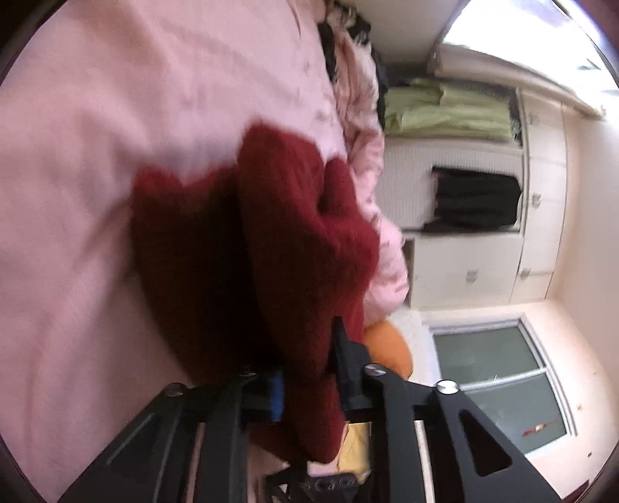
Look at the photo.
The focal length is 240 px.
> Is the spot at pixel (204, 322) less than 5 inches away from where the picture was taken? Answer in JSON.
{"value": true}
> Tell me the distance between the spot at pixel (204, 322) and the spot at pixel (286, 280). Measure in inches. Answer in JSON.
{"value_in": 1.7}
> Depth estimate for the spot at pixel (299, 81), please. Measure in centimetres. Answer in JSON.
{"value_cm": 27.2}
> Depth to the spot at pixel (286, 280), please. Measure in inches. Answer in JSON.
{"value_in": 3.3}
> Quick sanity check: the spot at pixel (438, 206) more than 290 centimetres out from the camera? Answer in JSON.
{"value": false}
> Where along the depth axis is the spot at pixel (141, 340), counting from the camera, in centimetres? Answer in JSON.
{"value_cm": 7.2}
